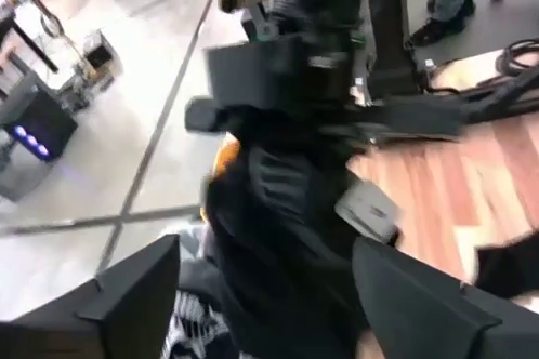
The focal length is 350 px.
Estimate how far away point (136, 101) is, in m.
3.32
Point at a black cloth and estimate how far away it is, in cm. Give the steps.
Location: (531, 265)
Edge pixels: (528, 236), (528, 292)
Span in the image = 292 - 236 = 56 px
True span: about 7.4 cm
Distance from the camera = focal length * true span / span in the image = 350 * 7.4 / 56 = 46.2 cm
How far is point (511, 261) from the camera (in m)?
0.44
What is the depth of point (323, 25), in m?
0.20
